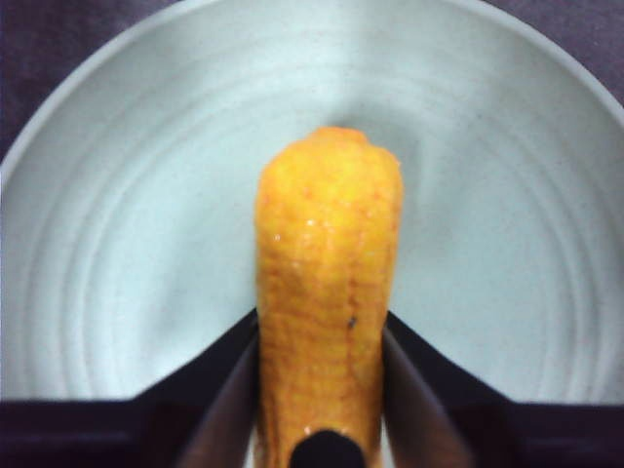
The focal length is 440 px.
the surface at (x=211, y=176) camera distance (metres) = 0.137
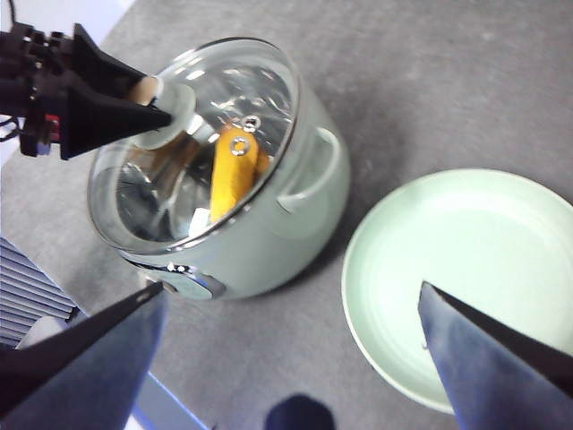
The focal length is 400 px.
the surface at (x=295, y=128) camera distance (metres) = 0.328
